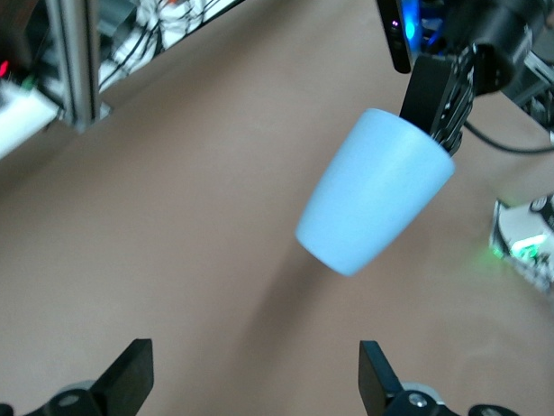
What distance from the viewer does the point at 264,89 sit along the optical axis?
81.2cm

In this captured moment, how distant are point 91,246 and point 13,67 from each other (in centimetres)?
27.0

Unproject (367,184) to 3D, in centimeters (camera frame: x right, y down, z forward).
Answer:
(6.4, -1.6, 24.5)

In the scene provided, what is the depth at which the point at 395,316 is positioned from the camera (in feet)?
2.257

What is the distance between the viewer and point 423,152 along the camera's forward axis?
233 mm

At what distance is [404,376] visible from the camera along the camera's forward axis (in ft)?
2.095

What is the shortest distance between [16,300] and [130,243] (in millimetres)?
160

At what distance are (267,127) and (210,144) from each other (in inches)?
5.65

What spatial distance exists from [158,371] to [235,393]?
0.119 metres

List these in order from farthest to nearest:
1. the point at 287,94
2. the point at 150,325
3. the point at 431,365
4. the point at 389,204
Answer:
the point at 287,94 → the point at 431,365 → the point at 150,325 → the point at 389,204

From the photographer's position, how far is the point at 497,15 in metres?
0.287

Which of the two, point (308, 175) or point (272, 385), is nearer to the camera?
point (272, 385)

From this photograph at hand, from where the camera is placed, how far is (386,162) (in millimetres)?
239

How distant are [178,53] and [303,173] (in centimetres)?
37.2

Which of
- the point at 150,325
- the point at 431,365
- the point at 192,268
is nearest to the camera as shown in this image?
the point at 150,325

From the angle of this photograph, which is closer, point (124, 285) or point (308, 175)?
point (124, 285)

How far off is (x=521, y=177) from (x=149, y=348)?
128.7 centimetres

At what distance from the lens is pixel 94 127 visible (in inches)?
23.86

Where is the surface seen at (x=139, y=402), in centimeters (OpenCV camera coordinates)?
(-5.5, 7.7, 13.6)

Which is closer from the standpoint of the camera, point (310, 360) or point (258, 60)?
point (310, 360)

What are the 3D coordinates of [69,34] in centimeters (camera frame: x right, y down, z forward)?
(-23.8, -19.9, 40.3)

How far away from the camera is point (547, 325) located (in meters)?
0.863

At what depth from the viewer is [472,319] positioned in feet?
2.529
